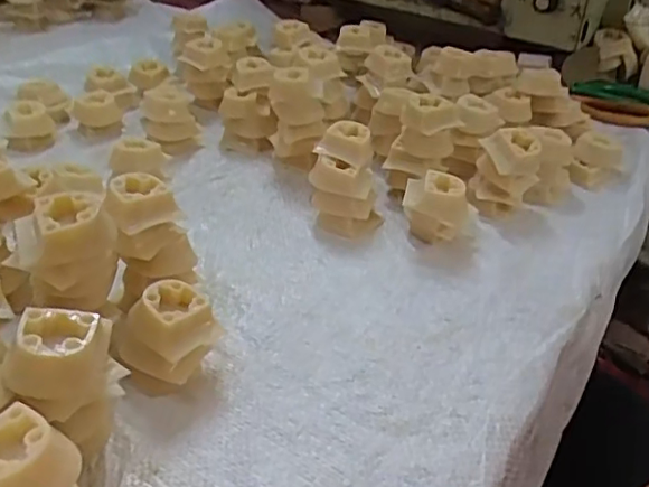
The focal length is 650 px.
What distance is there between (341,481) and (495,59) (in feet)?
1.637

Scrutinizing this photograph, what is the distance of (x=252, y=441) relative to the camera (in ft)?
1.083

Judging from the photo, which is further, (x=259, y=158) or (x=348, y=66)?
(x=348, y=66)

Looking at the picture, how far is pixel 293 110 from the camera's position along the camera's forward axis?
0.549 meters

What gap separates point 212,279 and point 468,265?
17.8cm

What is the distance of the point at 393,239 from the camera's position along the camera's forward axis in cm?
48.0

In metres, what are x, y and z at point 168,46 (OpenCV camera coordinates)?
(-0.184, -0.233, 0.772)

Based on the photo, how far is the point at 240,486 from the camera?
12.15 inches

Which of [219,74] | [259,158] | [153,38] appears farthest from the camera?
[153,38]

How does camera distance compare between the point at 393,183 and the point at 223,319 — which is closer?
the point at 223,319

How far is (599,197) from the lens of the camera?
1.821ft

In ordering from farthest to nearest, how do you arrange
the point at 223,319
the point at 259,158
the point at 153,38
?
the point at 153,38
the point at 259,158
the point at 223,319

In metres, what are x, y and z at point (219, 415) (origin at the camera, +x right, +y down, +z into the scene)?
(-0.054, 0.090, 0.343)

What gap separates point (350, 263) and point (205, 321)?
0.138 meters

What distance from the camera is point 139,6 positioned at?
942mm

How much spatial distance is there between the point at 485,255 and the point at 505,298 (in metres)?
0.049

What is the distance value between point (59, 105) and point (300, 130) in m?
0.238

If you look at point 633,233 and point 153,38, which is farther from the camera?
point 153,38

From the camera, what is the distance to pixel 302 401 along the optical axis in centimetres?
35.4

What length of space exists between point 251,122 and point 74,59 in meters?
0.275

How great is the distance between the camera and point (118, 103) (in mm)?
607

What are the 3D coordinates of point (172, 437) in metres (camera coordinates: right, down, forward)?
(-0.075, 0.096, 0.329)

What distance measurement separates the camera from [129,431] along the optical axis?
330 millimetres
